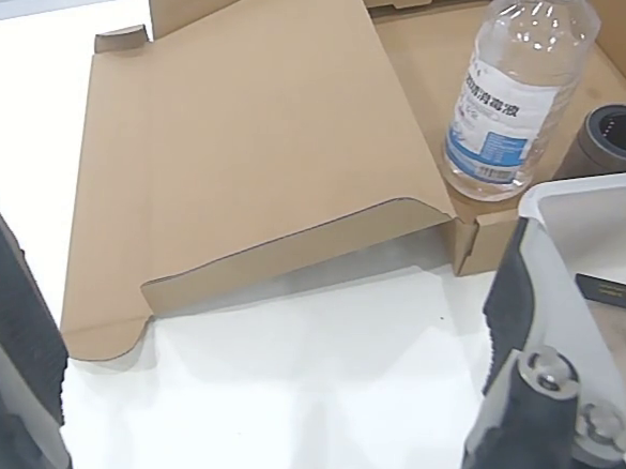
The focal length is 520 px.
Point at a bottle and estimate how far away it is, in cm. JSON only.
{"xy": [517, 78], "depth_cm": 28.9}
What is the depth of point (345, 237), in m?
0.291
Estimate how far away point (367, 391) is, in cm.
31.0
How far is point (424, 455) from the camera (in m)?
0.286
